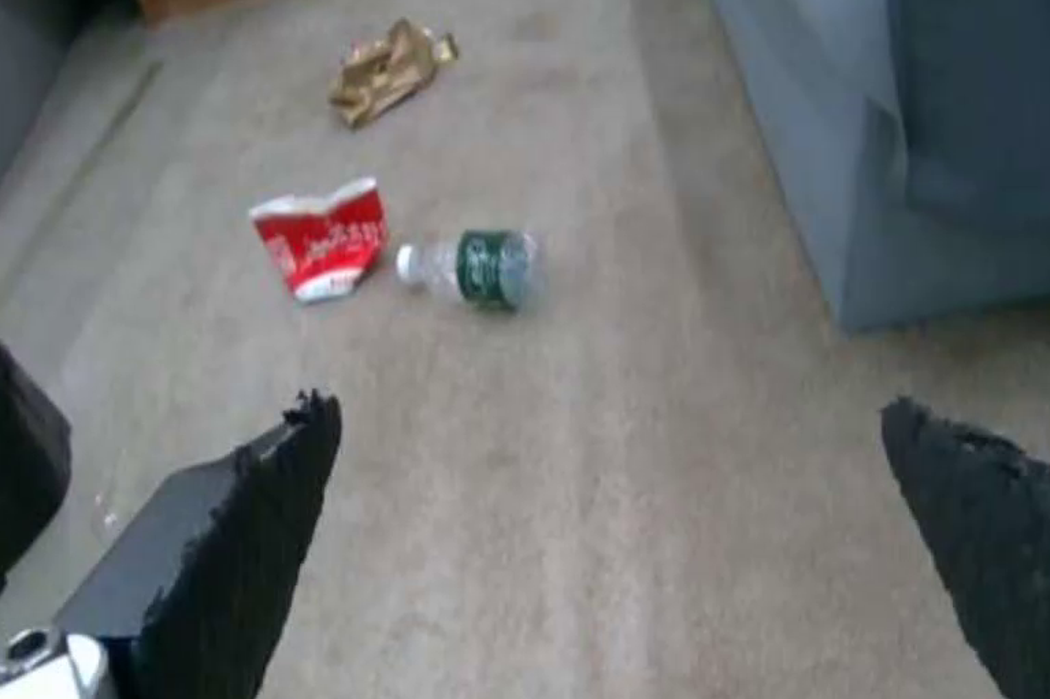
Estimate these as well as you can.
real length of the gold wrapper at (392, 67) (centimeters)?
18.9 centimeters
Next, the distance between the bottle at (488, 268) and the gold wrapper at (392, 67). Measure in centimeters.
50.7 centimeters
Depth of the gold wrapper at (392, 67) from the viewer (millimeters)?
1039 millimeters
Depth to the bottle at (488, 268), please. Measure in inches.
26.6 inches
